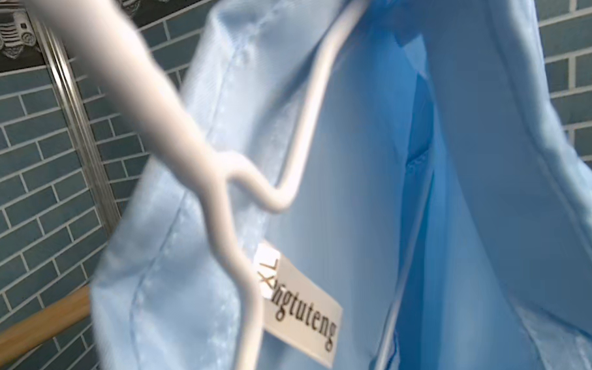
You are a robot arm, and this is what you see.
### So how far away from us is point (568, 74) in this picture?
~69.1 cm

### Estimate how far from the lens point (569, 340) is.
~14.3 cm

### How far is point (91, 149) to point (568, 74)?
~81.5 cm

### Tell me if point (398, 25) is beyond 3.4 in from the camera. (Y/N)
Y

